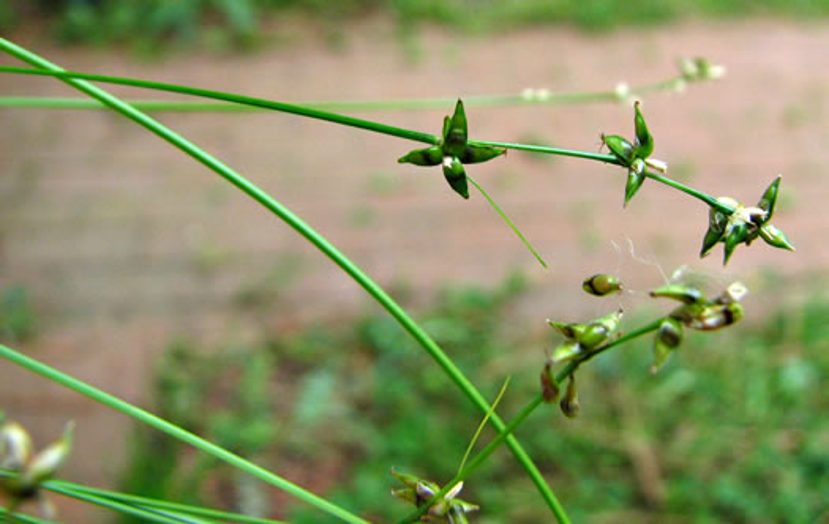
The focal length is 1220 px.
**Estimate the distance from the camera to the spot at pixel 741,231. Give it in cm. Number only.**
6.6

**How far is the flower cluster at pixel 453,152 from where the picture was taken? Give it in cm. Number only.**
6.6

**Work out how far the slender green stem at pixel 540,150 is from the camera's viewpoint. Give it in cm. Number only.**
6.7

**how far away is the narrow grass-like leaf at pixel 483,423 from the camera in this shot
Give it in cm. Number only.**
6.7

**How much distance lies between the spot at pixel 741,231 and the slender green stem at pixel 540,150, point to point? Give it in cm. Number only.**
1.2

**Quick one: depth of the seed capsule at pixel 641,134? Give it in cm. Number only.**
6.7

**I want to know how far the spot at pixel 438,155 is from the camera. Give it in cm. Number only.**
6.6

